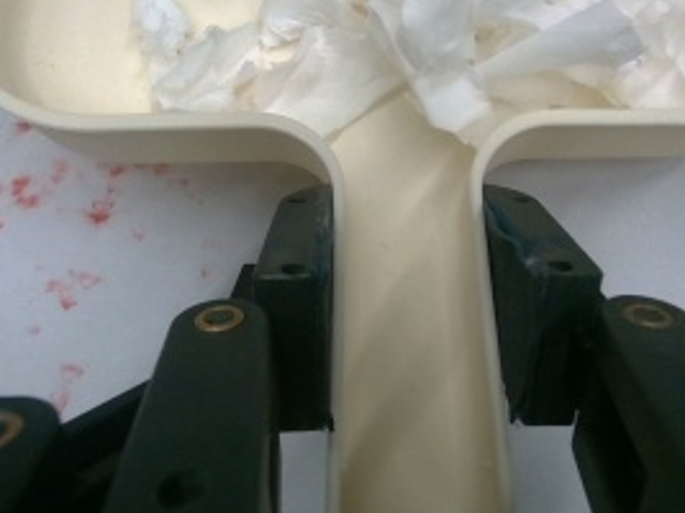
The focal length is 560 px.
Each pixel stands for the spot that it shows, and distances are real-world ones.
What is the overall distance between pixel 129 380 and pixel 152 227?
0.116ft

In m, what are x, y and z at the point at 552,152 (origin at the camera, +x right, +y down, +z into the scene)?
(0.039, -0.019, 0.101)

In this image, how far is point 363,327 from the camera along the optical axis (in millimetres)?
104

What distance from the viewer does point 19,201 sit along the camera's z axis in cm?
13.8

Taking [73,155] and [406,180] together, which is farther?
[73,155]

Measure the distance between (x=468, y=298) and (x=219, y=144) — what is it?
2.03 inches

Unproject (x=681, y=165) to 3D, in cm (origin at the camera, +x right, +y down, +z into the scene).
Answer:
(7.8, -2.1, 12.4)

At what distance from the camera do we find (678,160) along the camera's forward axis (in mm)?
124

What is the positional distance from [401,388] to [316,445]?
1.02 inches

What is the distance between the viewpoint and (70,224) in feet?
0.44

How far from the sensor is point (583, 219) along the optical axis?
12.2 cm

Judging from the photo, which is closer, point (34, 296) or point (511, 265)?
point (511, 265)

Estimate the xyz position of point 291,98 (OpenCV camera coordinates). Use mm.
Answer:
(-10, -30, 108)

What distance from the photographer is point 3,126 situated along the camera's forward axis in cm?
14.2

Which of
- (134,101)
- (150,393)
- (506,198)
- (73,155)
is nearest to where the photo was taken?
(150,393)

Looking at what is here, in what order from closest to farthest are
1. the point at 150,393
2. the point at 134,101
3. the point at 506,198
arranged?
1. the point at 150,393
2. the point at 506,198
3. the point at 134,101

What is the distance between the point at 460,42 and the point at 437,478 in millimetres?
79

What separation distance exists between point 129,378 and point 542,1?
0.381ft

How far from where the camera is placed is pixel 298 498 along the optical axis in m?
0.12

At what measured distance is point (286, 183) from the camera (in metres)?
0.13

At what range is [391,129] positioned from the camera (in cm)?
10.8
